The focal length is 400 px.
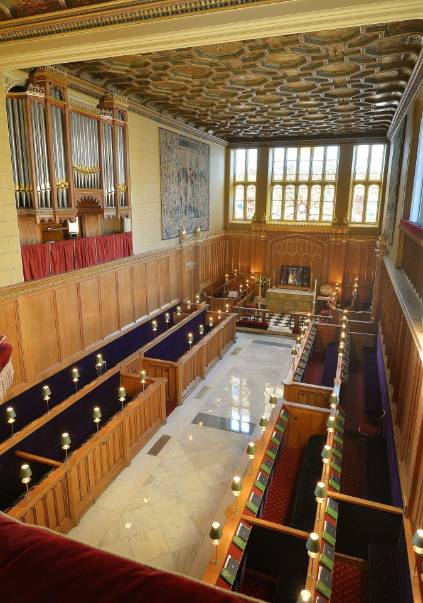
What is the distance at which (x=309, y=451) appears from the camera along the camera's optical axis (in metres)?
7.22

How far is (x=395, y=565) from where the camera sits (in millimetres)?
4875

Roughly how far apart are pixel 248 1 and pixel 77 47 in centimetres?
231

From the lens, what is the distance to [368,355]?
11.8 metres

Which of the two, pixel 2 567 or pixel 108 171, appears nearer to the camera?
pixel 2 567

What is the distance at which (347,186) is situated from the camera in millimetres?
18219

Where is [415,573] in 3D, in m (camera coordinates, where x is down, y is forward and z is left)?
(2.69, 4.00, -2.02)

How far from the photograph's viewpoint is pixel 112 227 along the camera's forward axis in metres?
11.5

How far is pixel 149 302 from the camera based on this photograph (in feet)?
43.0

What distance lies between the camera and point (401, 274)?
9.63 m

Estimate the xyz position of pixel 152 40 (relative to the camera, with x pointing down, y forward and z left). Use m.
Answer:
(-3.12, 4.84, 0.71)

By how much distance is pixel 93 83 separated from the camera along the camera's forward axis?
380 inches

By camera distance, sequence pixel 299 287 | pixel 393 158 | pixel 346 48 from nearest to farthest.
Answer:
pixel 346 48 → pixel 393 158 → pixel 299 287

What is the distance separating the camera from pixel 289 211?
19766mm

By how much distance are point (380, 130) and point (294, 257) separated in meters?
6.47

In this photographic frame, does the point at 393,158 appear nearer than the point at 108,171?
No

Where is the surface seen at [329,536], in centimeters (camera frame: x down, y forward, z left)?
(283, 488, -143)

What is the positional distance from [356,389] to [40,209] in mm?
8505

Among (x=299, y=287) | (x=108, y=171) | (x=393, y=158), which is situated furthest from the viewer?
(x=299, y=287)

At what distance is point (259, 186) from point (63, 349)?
1360 cm

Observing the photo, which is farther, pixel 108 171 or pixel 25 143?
pixel 108 171

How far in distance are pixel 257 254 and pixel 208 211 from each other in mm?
3777

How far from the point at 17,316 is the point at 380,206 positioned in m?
15.9
